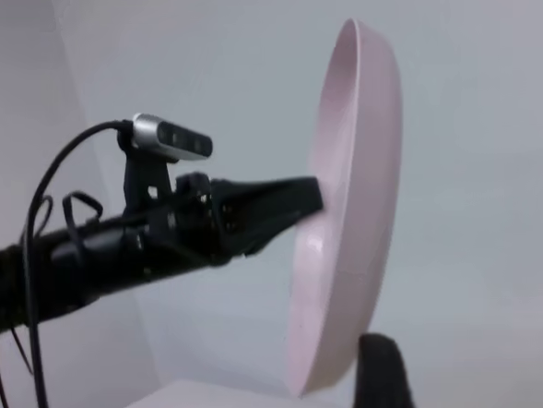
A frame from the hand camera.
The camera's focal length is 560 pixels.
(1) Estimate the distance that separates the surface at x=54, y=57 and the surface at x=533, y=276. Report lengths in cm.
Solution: 103.4 centimetres
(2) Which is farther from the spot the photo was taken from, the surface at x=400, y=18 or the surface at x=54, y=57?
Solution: The surface at x=54, y=57
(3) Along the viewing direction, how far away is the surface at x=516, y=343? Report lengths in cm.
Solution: 67.1 centimetres
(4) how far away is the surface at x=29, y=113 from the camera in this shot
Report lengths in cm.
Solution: 117.0 centimetres
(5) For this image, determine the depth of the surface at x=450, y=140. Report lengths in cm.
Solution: 65.5 centimetres
